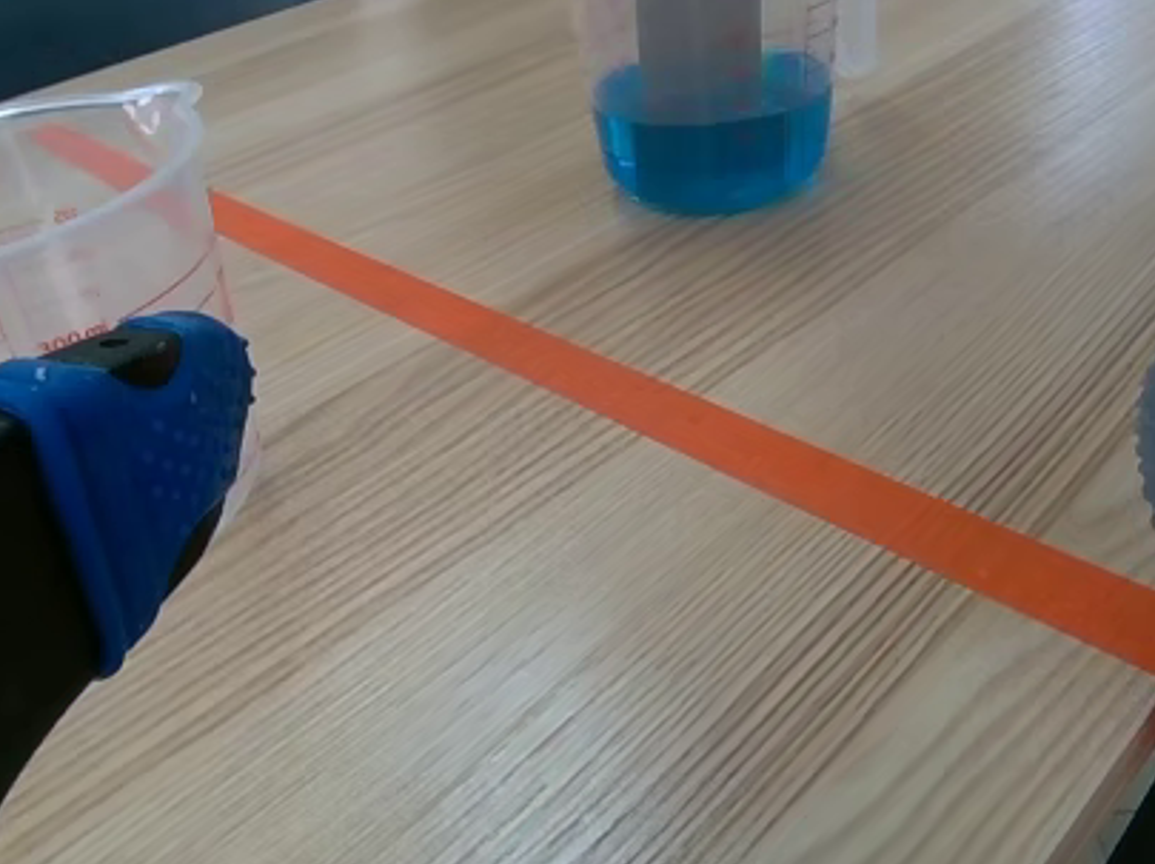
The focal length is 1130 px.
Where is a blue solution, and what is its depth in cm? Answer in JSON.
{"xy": [728, 161], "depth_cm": 34.8}
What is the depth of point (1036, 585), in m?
0.213
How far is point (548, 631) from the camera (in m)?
0.218
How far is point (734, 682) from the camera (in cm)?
20.2
